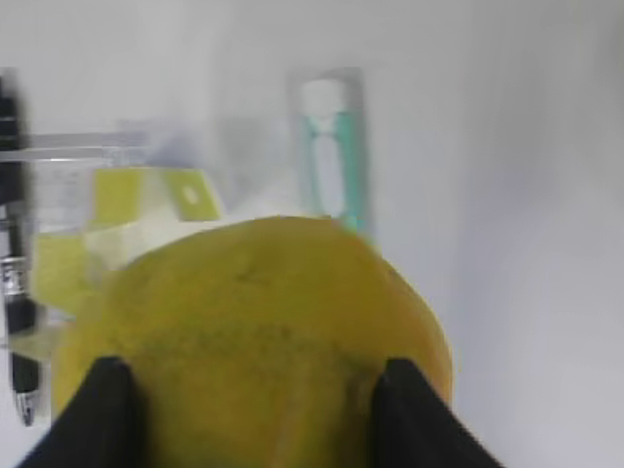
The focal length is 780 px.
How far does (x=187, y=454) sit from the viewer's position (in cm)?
10.2

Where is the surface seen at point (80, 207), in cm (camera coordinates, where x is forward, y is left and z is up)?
(31.2, 9.4, 1.1)

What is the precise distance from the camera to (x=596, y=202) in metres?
0.262

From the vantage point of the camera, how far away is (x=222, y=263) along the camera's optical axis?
130mm

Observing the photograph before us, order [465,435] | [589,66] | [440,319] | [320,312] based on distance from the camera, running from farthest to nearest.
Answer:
[440,319], [589,66], [320,312], [465,435]

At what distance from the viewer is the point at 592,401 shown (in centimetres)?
27.1

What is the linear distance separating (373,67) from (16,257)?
0.163m

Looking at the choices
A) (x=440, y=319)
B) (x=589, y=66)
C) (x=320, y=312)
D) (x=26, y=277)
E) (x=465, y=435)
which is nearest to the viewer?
(x=465, y=435)

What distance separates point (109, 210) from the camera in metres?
0.281

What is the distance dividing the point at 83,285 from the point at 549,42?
0.192 meters

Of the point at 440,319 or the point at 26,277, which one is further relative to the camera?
the point at 26,277

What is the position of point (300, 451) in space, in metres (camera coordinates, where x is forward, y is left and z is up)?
(0.102, 0.002, -0.028)

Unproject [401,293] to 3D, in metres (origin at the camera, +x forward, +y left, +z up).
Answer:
(0.138, -0.016, -0.010)

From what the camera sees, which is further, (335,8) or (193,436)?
(335,8)

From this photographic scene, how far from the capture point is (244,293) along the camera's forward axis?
121 millimetres

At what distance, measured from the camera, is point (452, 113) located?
10.60 inches

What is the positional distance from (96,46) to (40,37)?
2.6cm

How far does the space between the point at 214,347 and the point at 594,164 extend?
186 mm

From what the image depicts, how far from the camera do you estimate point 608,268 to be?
0.864ft

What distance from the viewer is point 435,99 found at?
270 mm

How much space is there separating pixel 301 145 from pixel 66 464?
8.23 inches

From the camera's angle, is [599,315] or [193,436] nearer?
[193,436]

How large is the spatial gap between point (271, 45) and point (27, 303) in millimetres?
146
